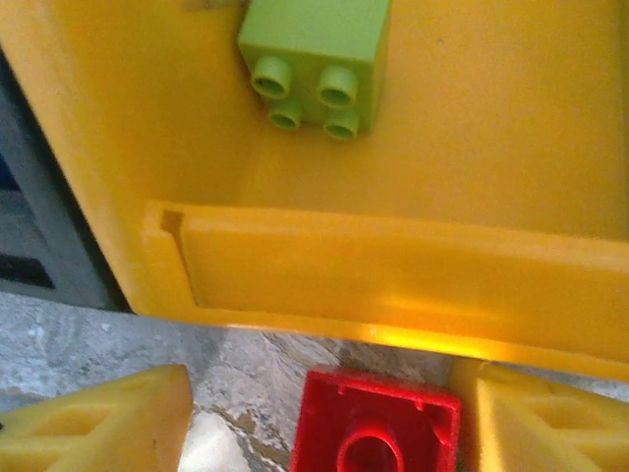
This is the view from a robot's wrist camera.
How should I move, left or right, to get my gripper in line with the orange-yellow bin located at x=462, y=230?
I'd say right.
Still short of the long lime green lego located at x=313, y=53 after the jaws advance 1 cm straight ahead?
Yes
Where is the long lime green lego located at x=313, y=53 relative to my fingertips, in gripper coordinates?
Move 0.2 cm left, 7.2 cm up and 2.2 cm forward.
